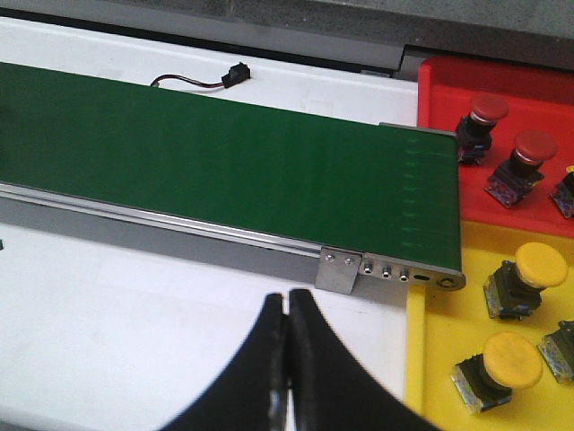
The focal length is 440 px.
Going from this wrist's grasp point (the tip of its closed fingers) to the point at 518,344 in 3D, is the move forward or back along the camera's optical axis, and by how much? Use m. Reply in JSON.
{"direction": "forward", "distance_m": 0.186}

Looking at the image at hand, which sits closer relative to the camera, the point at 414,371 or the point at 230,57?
the point at 414,371

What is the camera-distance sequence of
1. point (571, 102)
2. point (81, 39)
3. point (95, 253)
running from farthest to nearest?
point (81, 39), point (571, 102), point (95, 253)

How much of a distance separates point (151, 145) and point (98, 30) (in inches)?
12.98

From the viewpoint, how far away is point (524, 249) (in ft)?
1.144

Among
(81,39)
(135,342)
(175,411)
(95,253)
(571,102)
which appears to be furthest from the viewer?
(81,39)

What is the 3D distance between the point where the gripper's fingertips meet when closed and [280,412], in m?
0.051

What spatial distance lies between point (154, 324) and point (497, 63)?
493mm

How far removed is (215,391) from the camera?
0.071m

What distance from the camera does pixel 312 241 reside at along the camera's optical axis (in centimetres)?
35.7

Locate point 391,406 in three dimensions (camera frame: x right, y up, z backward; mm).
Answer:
(16, -29, -65)

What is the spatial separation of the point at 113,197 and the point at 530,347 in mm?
336

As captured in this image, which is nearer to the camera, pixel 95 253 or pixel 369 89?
pixel 95 253

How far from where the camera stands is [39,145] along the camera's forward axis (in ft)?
1.343

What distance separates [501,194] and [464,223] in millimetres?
72

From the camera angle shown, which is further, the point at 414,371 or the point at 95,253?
the point at 95,253

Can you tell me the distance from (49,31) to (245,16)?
0.292 meters

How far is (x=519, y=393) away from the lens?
35.7 cm

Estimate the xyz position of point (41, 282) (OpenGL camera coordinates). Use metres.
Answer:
(-0.221, -0.070, -0.406)

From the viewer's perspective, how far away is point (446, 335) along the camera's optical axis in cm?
38.3

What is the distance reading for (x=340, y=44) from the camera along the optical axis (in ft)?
1.896

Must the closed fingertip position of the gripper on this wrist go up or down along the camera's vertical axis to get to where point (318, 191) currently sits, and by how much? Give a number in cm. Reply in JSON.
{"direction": "up", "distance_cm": 4.4}

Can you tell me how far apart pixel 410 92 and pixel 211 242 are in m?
0.330

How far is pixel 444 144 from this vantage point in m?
0.423

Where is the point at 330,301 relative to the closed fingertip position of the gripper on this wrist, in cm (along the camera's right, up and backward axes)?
(3.9, -5.5, -28.6)

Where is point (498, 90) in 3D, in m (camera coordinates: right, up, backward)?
(0.273, 0.146, -0.569)

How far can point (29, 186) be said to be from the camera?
0.381 metres
